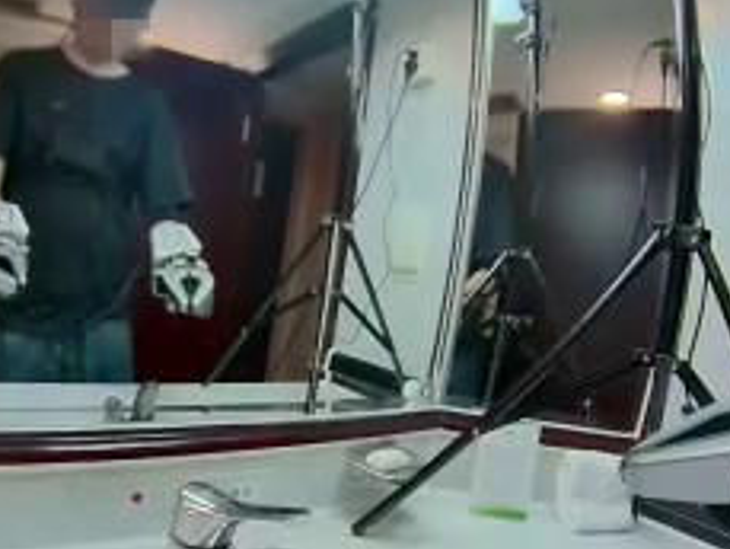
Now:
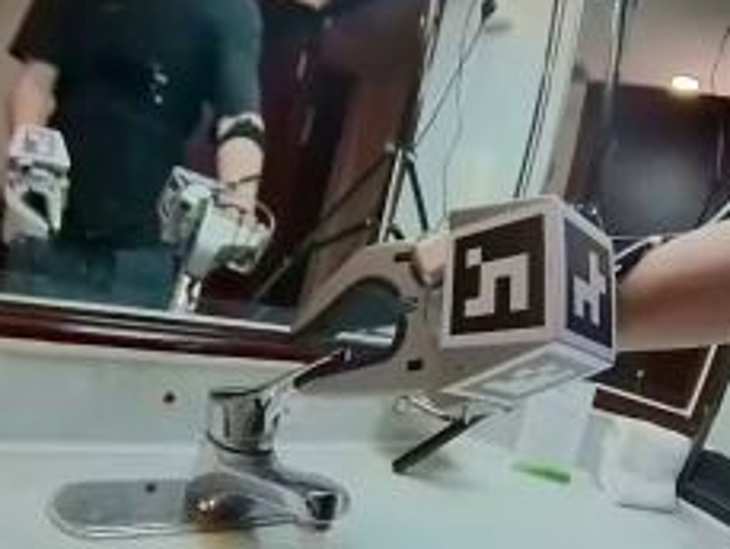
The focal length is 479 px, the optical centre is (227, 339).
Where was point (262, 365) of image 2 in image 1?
[219, 457]
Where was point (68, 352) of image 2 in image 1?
[40, 471]
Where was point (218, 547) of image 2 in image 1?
out of view
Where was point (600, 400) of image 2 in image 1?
[547, 437]
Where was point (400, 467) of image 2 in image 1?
[359, 530]
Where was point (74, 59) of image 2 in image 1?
[19, 154]
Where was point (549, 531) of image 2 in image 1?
out of view
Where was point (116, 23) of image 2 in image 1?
[61, 121]
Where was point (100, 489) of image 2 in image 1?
out of view
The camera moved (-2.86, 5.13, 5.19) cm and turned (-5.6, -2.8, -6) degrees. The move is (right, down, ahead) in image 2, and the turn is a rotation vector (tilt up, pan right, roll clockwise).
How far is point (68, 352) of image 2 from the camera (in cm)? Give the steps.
Match in image 1: (40, 471)
Lens distortion: too large to triangulate
Depth by eye ≈ 39.0 cm
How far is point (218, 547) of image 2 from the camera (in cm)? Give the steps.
Match in image 1: out of view, so can't triangulate
Depth by eye ≈ 34.6 cm
